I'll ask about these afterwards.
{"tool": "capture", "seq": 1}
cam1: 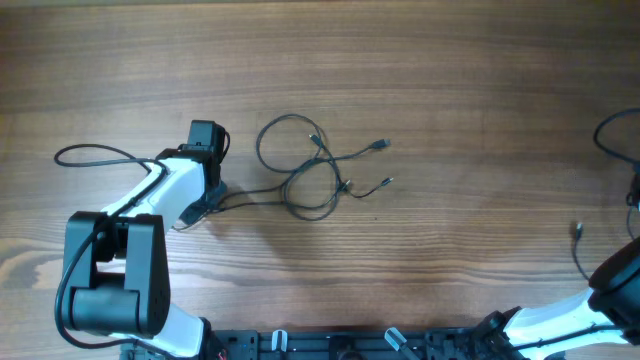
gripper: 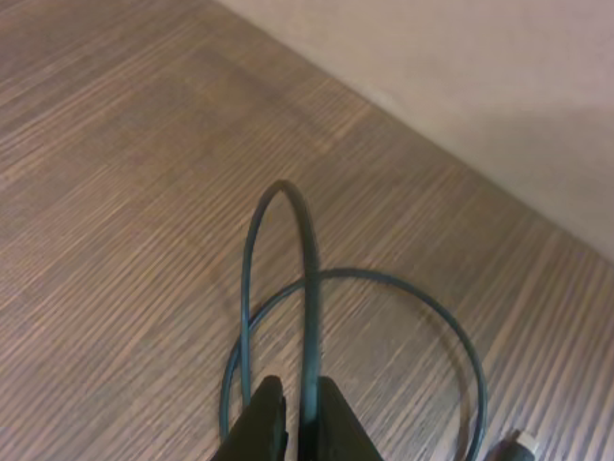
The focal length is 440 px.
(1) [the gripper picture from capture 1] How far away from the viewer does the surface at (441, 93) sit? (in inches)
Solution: approximately 8.9 inches
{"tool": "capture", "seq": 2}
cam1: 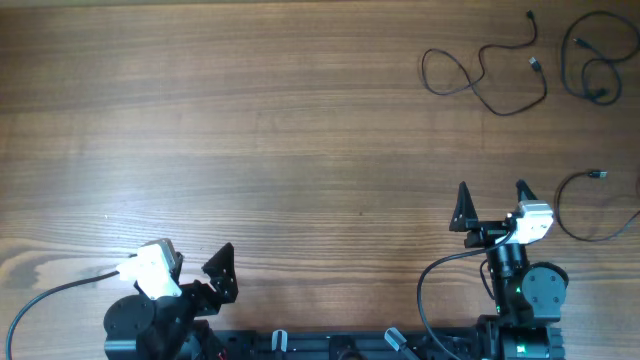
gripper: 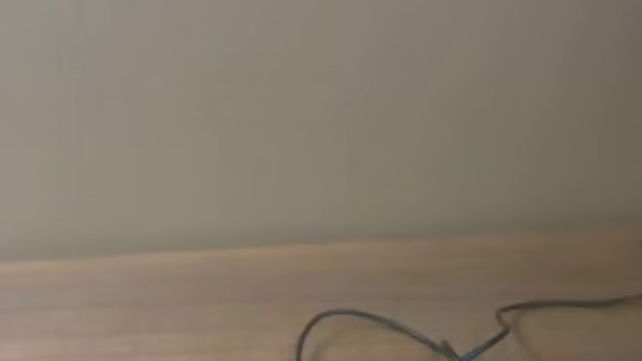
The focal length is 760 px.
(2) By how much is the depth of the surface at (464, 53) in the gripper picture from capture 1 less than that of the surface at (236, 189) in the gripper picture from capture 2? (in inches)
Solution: 17.2 inches
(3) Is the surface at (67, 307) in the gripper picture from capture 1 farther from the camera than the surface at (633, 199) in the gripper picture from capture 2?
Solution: no
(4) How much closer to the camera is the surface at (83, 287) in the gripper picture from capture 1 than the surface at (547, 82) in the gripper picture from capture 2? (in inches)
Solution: 16.1 inches
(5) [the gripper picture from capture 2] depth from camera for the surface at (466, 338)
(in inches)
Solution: approximately 18.5 inches
